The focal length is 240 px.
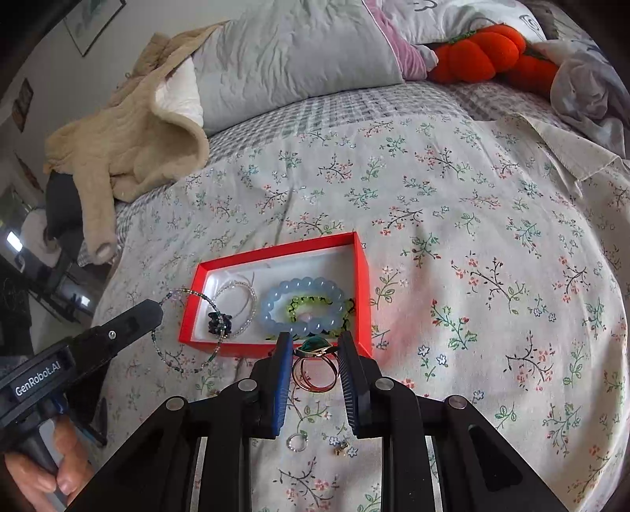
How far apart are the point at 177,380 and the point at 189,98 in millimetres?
686

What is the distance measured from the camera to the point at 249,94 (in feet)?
1.65

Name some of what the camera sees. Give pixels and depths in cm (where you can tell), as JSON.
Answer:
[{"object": "grey pillow", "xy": [295, 51]}, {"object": "green stone", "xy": [315, 366], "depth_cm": 20.4}, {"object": "silver ring", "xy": [296, 442]}, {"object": "pale blue bead bracelet", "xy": [301, 305]}, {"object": "thin beaded bracelet", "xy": [188, 331]}, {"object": "beige fleece garment", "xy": [129, 142], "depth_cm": 61.5}]

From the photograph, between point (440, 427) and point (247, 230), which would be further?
point (247, 230)

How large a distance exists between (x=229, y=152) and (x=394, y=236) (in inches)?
15.77

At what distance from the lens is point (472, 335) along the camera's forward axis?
170 millimetres

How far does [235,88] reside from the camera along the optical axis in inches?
19.46

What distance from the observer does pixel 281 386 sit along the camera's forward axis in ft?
0.26

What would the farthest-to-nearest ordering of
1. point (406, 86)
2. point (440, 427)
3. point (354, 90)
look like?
point (354, 90) → point (406, 86) → point (440, 427)

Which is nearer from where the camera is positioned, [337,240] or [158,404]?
[337,240]

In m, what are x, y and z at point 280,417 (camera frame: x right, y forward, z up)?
(-0.012, 0.070, -0.046)

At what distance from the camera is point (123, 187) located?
69.2 cm

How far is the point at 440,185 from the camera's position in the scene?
0.28 meters

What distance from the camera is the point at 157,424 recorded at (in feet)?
0.17

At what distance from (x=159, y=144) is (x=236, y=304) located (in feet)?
2.47

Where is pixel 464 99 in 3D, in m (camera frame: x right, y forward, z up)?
(0.354, 0.382, 0.427)

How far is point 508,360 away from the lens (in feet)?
0.48

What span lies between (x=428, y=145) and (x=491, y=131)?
138mm
